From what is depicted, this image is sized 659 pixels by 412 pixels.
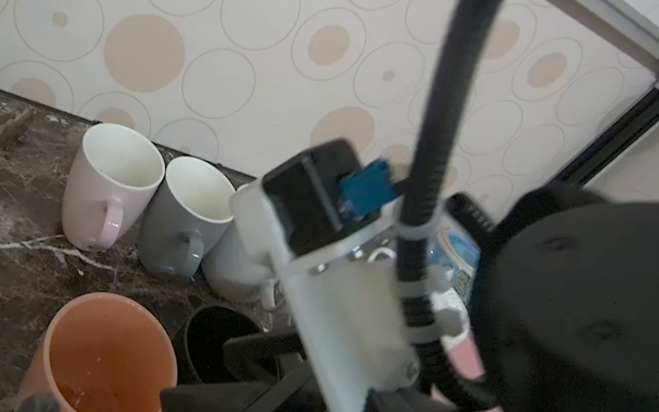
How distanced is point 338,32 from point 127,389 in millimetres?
486

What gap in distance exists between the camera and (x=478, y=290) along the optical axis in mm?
135

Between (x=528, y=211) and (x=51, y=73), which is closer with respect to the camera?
(x=528, y=211)

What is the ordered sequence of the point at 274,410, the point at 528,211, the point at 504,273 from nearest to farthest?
the point at 504,273 → the point at 528,211 → the point at 274,410

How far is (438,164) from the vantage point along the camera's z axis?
5.67 inches

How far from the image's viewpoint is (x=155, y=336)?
1.111 feet

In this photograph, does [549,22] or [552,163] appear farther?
[552,163]

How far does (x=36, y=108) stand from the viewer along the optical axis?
0.529 meters

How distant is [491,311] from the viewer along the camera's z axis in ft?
0.414

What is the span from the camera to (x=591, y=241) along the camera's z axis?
0.133 metres

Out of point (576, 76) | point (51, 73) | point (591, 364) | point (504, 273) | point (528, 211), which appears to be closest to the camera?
point (591, 364)

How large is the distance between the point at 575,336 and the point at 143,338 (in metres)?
0.301

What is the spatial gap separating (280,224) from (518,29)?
67.6 cm

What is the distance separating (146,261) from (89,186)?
10.9 cm

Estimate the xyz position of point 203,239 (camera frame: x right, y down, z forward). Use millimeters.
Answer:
(-119, 29, 446)

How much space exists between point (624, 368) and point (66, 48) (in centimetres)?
60.7

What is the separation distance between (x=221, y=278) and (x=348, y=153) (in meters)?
0.354

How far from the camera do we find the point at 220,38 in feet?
1.978

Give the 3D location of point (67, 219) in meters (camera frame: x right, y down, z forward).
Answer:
(-0.245, 0.014, 0.419)

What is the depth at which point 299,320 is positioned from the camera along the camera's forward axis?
17.9 cm

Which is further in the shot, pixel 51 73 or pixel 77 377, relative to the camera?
pixel 51 73

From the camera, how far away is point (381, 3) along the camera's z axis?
648 mm

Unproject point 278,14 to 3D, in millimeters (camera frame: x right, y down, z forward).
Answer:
(-67, -231, 608)
